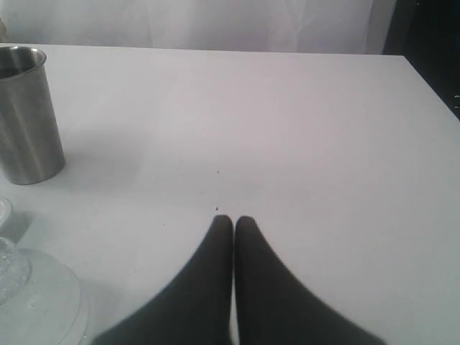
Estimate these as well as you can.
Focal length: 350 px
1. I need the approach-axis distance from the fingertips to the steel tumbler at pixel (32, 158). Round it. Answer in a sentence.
Ignoring sideways offset, the steel tumbler at pixel (32, 158) is ahead of the fingertips along the gripper's axis by 24 centimeters.
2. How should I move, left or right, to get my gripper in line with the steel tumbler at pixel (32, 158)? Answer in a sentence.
To center on the steel tumbler at pixel (32, 158), the arm must translate left.
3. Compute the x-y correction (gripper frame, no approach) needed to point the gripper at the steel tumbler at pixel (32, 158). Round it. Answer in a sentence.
The alignment correction needed for the steel tumbler at pixel (32, 158) in the end effector's frame is 20 centimeters left and 5 centimeters down.
